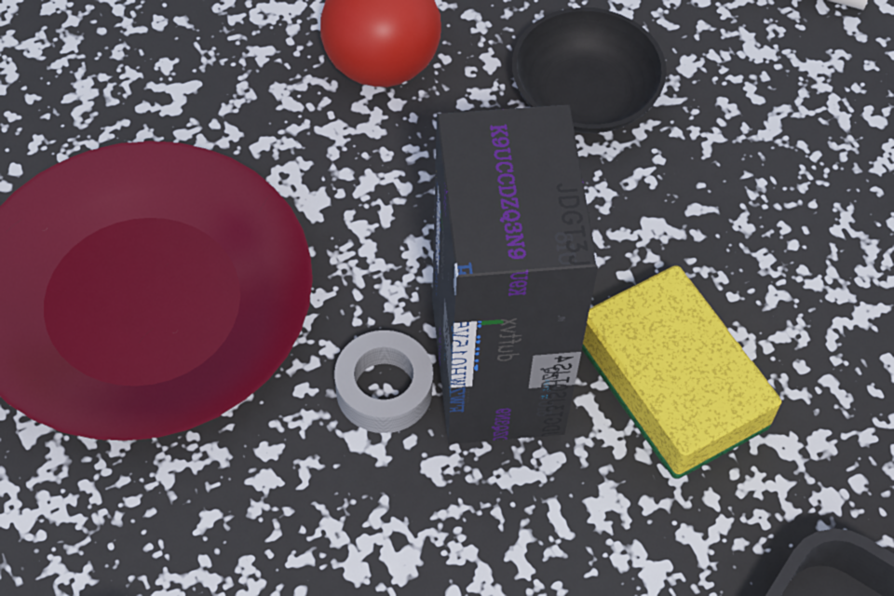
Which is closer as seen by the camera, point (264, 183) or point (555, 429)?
point (555, 429)

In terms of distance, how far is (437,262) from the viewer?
31.35 inches

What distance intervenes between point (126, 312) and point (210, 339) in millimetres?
51

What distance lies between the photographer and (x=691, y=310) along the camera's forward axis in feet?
2.717

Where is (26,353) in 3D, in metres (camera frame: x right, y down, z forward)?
(-0.228, 0.030, 0.832)

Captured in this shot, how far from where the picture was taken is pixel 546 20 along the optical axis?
3.082 feet

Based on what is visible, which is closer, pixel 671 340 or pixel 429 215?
pixel 671 340

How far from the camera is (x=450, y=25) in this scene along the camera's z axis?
3.181 feet

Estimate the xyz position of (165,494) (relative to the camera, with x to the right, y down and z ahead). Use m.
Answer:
(-0.147, 0.103, 0.803)

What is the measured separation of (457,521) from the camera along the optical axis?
0.799 m

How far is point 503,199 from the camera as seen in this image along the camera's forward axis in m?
0.693

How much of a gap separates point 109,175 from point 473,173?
0.279 m

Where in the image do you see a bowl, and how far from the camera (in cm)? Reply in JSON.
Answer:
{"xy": [589, 67], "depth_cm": 94.9}

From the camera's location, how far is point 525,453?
32.27 inches

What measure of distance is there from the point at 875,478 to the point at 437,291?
0.253 m

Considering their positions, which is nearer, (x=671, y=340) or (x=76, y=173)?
(x=671, y=340)

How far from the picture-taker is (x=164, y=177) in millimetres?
889

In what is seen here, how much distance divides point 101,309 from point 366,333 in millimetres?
150
